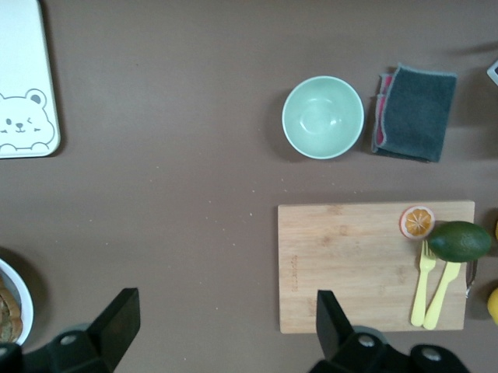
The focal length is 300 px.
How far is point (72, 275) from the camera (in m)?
0.555
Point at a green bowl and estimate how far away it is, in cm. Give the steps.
Position in the image: (322, 114)
Edges: (323, 76), (323, 158)
Span in pixels = 158 − 76 = 82 px
True span ≈ 12.0 cm
Distance from the camera = focal length × true span / span in pixels = 300 × 12.0 / 82 = 43.9 cm
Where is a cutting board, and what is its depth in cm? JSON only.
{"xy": [350, 250], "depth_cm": 51.7}
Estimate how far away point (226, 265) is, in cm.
54.3
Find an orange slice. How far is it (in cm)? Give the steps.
Position in the image: (417, 221)
Edges: (400, 222), (434, 222)
Span in pixels = 434 − 400 = 34 px
True span ≈ 5.8 cm
Distance from the camera = focal length × true span / span in pixels = 300 × 5.8 / 34 = 51.2 cm
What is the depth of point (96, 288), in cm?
55.8
